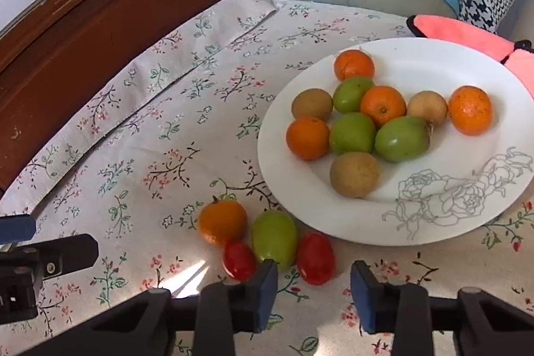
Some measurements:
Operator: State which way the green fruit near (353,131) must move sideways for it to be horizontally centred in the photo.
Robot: left
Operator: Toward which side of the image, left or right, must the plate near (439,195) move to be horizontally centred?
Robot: left
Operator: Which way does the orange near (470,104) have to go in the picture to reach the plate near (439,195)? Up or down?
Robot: down
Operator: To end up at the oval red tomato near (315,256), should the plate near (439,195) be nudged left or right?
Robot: left
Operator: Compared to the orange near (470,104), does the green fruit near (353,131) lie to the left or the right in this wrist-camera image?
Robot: left
